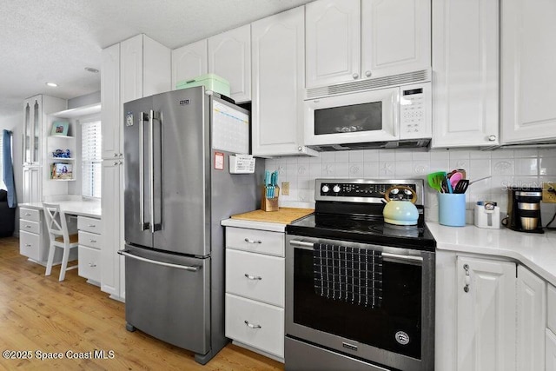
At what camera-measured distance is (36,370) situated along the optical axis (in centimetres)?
157

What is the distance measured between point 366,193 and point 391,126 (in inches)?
21.2

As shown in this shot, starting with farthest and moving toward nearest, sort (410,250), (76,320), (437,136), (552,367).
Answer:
(76,320) > (437,136) > (410,250) > (552,367)

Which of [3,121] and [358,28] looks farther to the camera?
[3,121]

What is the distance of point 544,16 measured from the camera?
3.77 ft

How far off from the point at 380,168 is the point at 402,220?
510mm

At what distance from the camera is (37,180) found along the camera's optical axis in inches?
162

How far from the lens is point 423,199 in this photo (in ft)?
5.60

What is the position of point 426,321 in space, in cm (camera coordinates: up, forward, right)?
(-66, 122, 72)

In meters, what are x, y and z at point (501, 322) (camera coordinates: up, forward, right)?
(-0.60, 1.09, 0.97)

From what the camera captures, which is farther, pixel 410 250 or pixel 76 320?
pixel 76 320

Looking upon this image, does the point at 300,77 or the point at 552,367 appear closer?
the point at 552,367

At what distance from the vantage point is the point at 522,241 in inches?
47.1

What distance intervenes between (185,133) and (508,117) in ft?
5.99

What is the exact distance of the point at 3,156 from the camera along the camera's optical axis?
5.16 metres

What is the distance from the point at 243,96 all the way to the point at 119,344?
6.81ft

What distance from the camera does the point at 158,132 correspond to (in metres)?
1.71

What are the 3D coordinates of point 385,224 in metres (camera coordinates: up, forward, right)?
(-0.25, 1.59, 0.68)

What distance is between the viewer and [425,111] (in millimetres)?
1435

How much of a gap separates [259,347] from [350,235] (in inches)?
38.9

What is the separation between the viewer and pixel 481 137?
138 cm

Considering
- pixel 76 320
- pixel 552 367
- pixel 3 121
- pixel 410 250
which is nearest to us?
pixel 552 367

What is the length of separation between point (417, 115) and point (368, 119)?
0.88ft
